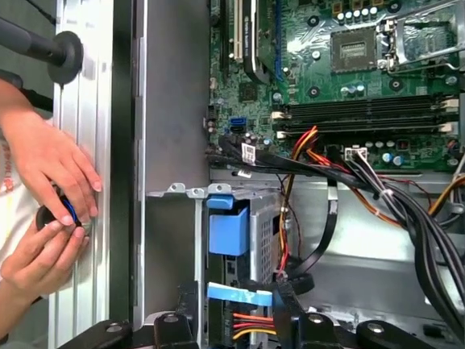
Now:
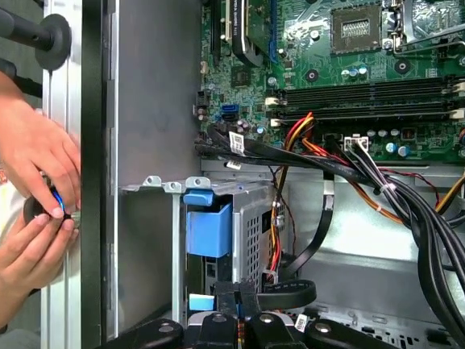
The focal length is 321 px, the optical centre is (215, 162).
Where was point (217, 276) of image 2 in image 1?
[237, 273]
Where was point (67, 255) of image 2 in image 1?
[76, 262]
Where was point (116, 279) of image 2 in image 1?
[142, 277]
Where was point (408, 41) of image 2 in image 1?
[401, 62]
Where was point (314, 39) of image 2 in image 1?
[316, 59]
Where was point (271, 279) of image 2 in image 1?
[281, 278]
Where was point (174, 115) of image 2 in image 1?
[187, 128]
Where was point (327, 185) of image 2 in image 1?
[331, 191]
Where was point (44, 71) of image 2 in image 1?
[56, 84]
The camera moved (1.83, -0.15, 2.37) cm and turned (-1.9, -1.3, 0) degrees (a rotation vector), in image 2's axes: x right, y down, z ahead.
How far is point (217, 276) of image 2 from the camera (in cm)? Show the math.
Same point in image 1: (237, 273)
Lens distortion: small
Corrected for the turn = (237, 273) rotated by (1.9, 1.3, 0) degrees = (244, 261)
Parallax in x = 244 - 217 = 27 px
Pixels from centre = 244 - 215 = 29 px
Depth = (focal length * move right - pixels from centre * move ahead) / parallax = (321 * 1.83 - 29 * 2.37) / 27 = (587.43 - 68.73) / 27 = 518.7 / 27 = 19.2 cm
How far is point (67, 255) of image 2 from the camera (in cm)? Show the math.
Same point in image 1: (76, 262)
Lens distortion: small
Corrected for the turn = (76, 262) rotated by (1.9, 1.3, 0) degrees = (86, 250)
Parallax in x = 86 - 67 = 19 px
Pixels from centre = 86 - 215 = -129 px
Depth = (focal length * move right - pixels from centre * move ahead) / parallax = (321 * 1.83 - (-129) * 2.37) / 19 = (587.43 - (-305.73)) / 19 = 893.16 / 19 = 47.0 cm
